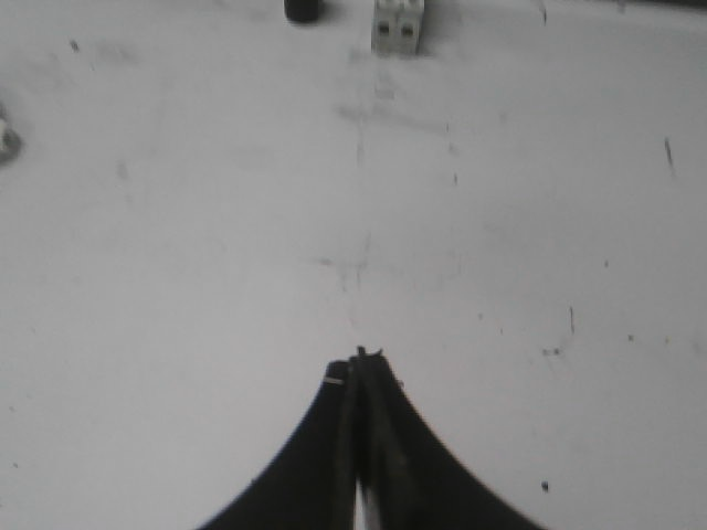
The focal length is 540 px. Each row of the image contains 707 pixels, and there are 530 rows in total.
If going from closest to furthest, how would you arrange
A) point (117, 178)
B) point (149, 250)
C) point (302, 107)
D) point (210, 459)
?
point (210, 459) < point (149, 250) < point (117, 178) < point (302, 107)

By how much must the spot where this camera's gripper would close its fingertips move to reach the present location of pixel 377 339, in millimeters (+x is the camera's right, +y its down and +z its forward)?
(13, 19, 199)

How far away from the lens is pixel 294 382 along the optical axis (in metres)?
0.300

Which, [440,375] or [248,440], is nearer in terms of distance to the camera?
[248,440]

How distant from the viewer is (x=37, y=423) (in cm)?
28.1

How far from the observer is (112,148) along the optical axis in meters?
0.372

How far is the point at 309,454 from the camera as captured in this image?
0.255ft

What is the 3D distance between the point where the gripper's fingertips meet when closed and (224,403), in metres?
0.195

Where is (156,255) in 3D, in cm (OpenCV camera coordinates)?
(-11.8, 0.2, 33.4)

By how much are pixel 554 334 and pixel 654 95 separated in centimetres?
23.5

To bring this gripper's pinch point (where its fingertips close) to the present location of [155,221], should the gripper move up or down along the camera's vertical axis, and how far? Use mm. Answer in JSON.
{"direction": "up", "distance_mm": 52}

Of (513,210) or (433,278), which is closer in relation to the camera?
(433,278)

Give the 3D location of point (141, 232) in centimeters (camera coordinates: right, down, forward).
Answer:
(-13.0, -1.2, 34.1)

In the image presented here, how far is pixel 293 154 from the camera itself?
38.1 cm

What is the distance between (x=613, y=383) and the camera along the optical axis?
31.1 cm

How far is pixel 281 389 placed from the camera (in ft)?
0.977

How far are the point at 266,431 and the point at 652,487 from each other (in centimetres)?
20.2

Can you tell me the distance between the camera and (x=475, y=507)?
65mm

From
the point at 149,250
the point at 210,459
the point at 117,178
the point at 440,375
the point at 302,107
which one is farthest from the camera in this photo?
the point at 302,107

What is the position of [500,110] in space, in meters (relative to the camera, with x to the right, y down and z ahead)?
(0.114, -0.107, 0.413)

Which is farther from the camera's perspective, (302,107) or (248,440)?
(302,107)

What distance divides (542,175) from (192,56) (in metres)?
0.275

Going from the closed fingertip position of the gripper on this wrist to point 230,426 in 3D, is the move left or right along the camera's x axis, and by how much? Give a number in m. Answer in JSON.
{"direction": "left", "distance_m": 0.066}

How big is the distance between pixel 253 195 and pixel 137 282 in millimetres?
91

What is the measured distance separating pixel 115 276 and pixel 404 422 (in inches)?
11.07

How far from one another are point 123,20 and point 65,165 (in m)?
0.143

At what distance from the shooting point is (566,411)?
301 mm
